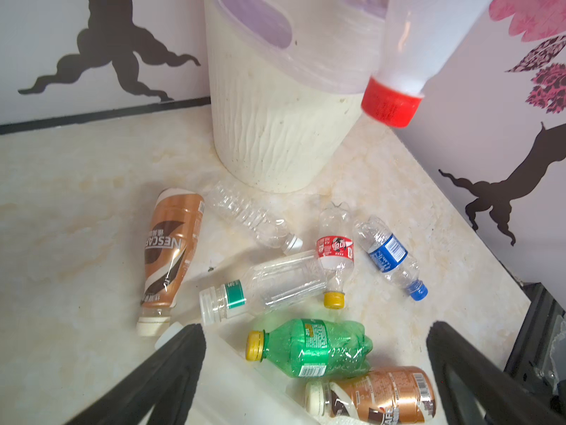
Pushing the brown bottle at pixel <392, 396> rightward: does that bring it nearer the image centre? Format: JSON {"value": "no"}
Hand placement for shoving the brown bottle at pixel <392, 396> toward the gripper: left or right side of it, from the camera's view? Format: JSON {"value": "right"}
